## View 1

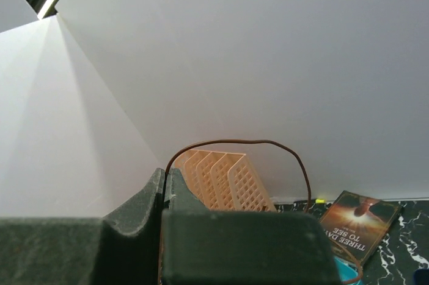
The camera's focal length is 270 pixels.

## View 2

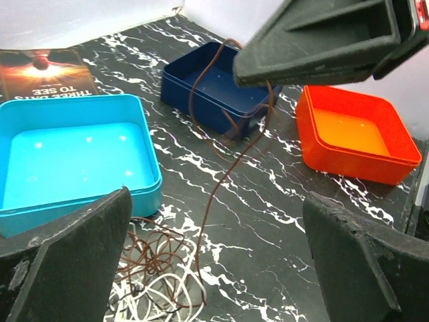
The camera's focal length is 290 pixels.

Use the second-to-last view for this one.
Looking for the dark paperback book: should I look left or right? right
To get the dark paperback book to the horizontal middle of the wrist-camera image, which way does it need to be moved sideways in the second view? right
